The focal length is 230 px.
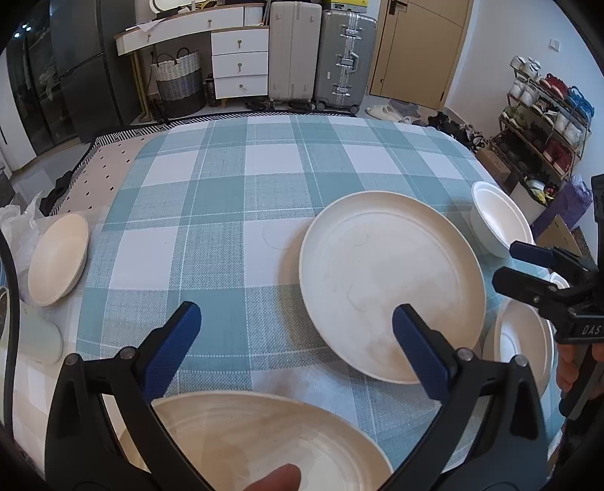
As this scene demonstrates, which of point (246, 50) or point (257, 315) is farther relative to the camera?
point (246, 50)

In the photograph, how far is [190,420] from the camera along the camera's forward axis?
11.4 cm

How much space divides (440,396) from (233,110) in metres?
1.973

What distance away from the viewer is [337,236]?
0.264 m

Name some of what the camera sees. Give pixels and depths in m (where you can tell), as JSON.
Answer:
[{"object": "pale cup", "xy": [41, 336]}, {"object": "teal-and-white checked worktop", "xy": [233, 196], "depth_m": 0.292}, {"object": "brownish stain", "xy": [260, 438]}]

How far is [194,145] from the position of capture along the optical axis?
364 mm

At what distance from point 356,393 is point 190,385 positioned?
0.148m

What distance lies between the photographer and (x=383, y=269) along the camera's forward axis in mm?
243

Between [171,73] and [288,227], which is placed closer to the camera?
[288,227]

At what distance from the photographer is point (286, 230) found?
267 mm

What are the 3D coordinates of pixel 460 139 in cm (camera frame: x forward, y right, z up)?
(152.8, 144.9, 85.4)

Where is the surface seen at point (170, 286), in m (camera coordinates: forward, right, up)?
(0.212, -0.132, -0.054)

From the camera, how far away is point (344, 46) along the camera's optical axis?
47.95 inches

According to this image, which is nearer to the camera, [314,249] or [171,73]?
[314,249]

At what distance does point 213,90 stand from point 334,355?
1.981 m

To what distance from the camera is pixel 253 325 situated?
19.9 cm

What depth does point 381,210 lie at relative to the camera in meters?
0.276

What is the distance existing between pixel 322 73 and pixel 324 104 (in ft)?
0.905
